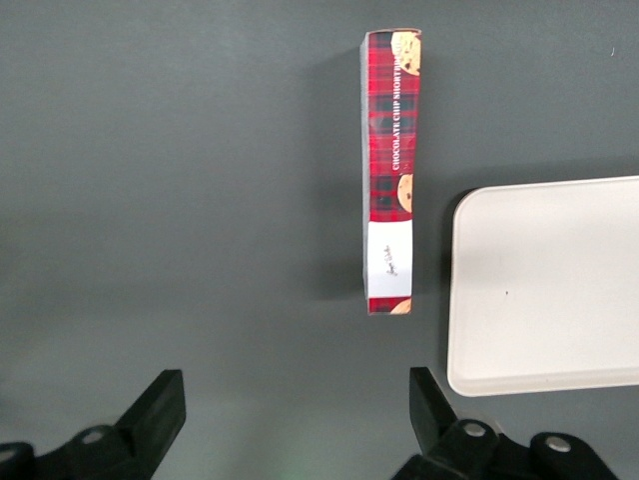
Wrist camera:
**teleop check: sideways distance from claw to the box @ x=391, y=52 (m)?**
right by 0.063

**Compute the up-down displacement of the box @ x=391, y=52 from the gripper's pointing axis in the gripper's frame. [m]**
up by 0.170

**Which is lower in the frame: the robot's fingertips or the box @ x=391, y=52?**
The robot's fingertips.

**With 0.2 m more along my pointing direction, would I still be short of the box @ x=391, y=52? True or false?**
False.

